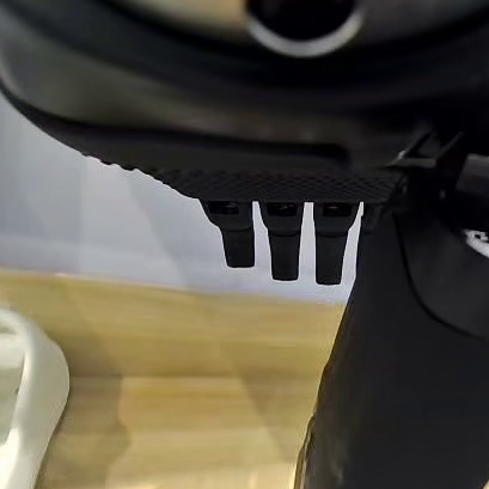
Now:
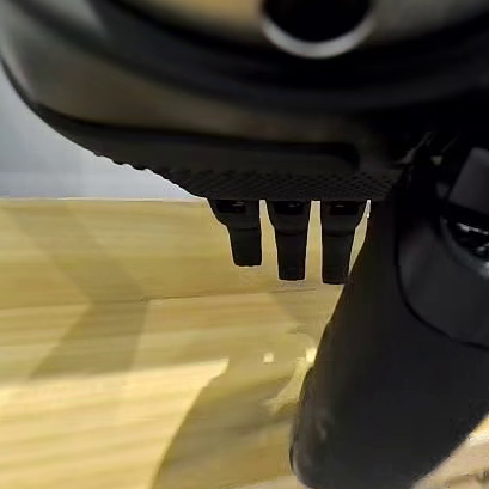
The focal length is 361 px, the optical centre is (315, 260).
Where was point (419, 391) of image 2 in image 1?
on the gripper
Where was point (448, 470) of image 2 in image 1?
out of view
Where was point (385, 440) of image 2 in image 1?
on the gripper
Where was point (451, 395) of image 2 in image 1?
on the gripper
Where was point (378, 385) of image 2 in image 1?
on the gripper
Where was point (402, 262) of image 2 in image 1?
on the gripper
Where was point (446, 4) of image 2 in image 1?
on the gripper
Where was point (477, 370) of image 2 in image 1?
on the gripper
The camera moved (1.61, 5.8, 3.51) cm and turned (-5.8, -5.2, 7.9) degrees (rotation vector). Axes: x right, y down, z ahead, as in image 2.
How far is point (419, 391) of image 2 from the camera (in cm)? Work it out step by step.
Same point in image 1: it moves with the camera, so can't triangulate
Depth ≈ 6.7 cm
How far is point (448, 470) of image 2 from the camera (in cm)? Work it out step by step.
Same point in image 1: out of view, so can't triangulate
Depth ≈ 13.1 cm
